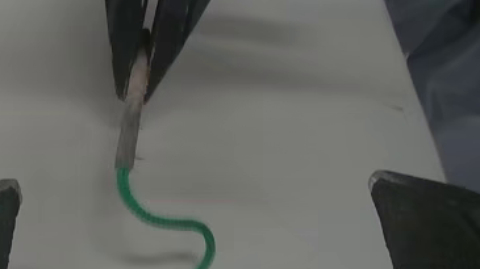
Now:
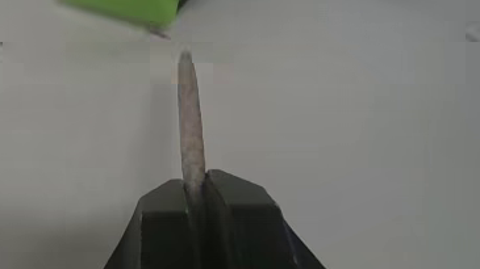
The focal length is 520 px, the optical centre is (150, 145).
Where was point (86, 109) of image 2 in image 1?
[81, 228]
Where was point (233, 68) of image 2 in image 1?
[197, 170]
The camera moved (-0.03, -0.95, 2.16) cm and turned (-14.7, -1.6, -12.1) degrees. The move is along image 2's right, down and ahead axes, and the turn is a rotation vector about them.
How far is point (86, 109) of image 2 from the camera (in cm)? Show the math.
Match in image 1: (81, 228)
Lens distortion: small
Corrected for the turn = (81, 228) rotated by (14.7, 1.6, 12.1) degrees = (94, 80)
Shift in y = 80 − 109 = -29 px
Pixels from centre = 80 − 145 = -65 px
Depth = (focal length × move down − pixels from centre × move ahead) ÷ shift = (520 × (-0.95) − (-65) × 2.16) ÷ (-29) = (-494 − (-140.4)) ÷ (-29) = -353.6 ÷ (-29) = 12.2 cm
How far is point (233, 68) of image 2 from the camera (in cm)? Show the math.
Match in image 1: (197, 170)
Lens distortion: small
Corrected for the turn = (197, 170) rotated by (14.7, 1.6, 12.1) degrees = (221, 47)
Shift in y = 47 − 68 = -21 px
Pixels from centre = 47 − 145 = -98 px
Depth = (focal length × move down − pixels from centre × move ahead) ÷ shift = (520 × (-0.95) − (-98) × 2.16) ÷ (-21) = (-494 − (-211.68)) ÷ (-21) = -282.32 ÷ (-21) = 13.4 cm
